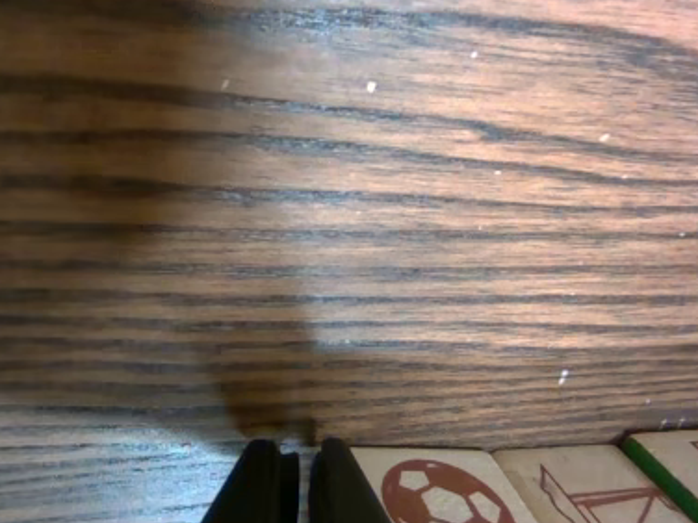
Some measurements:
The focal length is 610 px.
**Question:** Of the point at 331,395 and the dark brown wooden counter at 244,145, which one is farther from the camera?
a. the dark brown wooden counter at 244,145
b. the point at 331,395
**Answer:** b. the point at 331,395

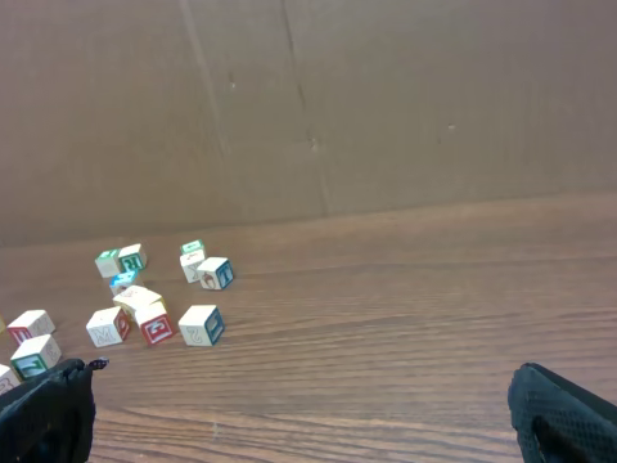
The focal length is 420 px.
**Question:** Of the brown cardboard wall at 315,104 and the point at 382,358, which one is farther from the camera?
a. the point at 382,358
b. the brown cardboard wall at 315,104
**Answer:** b. the brown cardboard wall at 315,104

